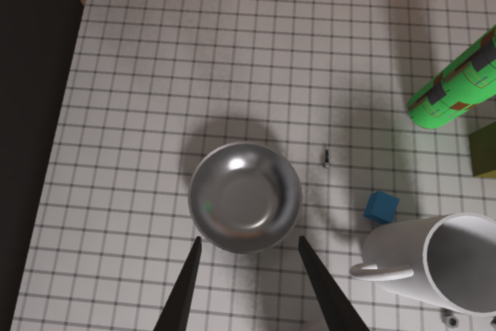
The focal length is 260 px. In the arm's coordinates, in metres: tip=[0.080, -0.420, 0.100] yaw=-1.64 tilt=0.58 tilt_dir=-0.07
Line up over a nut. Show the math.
Nut: at (453, 323)
Going straight down, the gripper lands at: (245, 244)
Gap right in the picture ≈ 0.231 m
Gap up in the picture ≈ -0.088 m
Picture right, in the arm's axes = (cos(yaw), sin(yaw)) = (cos(-1.64), sin(-1.64)) = (-0.069, -0.998)
Picture up, in the arm's axes = (-sin(yaw), cos(yaw)) = (0.998, -0.069)
Move = gap right * picture right + gap up * picture up = 0.231 * (-0.069, -0.998) + (-0.088) * (0.998, -0.069) = (-0.104, -0.224) m
Target = tip + move = (0.080, -0.420) + (-0.104, -0.224) = (-0.024, -0.644) m
Length of the move = sqrt((-0.104)^2 + (-0.224)^2) = 0.247 m
Lined up before the move (within 0.02 m)? 0.247 >= 0.02, so no
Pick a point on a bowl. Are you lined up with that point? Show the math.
Bowl: at (245, 197)
Going straight down, the gripper lands at: (245, 244)
Gap right in the picture ≈ 0.001 m
Gap up in the picture ≈ 0.056 m
Picture right, in the arm's axes = (cos(yaw), sin(yaw)) = (cos(-1.64), sin(-1.64)) = (-0.069, -0.998)
Picture up, in the arm's axes = (-sin(yaw), cos(yaw)) = (0.998, -0.069)
Move = gap right * picture right + gap up * picture up = 0.001 * (-0.069, -0.998) + 0.056 * (0.998, -0.069) = (0.056, -0.005) m
Target = tip + move = (0.080, -0.420) + (0.056, -0.005) = (0.136, -0.425) m
Length of the move = sqrt(0.056^2 + (-0.005)^2) = 0.056 m
Lined up (within 0.02 m)? 0.056 >= 0.02, so no
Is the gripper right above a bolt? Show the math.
Bolt: at (326, 160)
Going straight down, the gripper lands at: (245, 244)
Gap right in the picture ≈ 0.103 m
Gap up in the picture ≈ 0.101 m
Picture right, in the arm's axes = (cos(yaw), sin(yaw)) = (cos(-1.64), sin(-1.64)) = (-0.069, -0.998)
Picture up, in the arm's axes = (-sin(yaw), cos(yaw)) = (0.998, -0.069)
Move = gap right * picture right + gap up * picture up = 0.103 * (-0.069, -0.998) + 0.101 * (0.998, -0.069) = (0.094, -0.110) m
Target = tip + move = (0.080, -0.420) + (0.094, -0.110) = (0.174, -0.530) m
Length of the move = sqrt(0.094^2 + (-0.110)^2) = 0.145 m
Lined up (within 0.02 m)? 0.145 >= 0.02, so no
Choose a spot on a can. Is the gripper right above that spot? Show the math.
Can: at (457, 85)
Going straight down, the gripper lands at: (245, 244)
Gap right in the picture ≈ 0.217 m
Gap up in the picture ≈ 0.155 m
Picture right, in the arm's axes = (cos(yaw), sin(yaw)) = (cos(-1.64), sin(-1.64)) = (-0.069, -0.998)
Picture up, in the arm's axes = (-sin(yaw), cos(yaw)) = (0.998, -0.069)
Move = gap right * picture right + gap up * picture up = 0.217 * (-0.069, -0.998) + 0.155 * (0.998, -0.069) = (0.140, -0.227) m
Target = tip + move = (0.080, -0.420) + (0.140, -0.227) = (0.220, -0.647) m
Length of the move = sqrt(0.140^2 + (-0.227)^2) = 0.267 m
Lined up (within 0.02 m)? 0.267 >= 0.02, so no
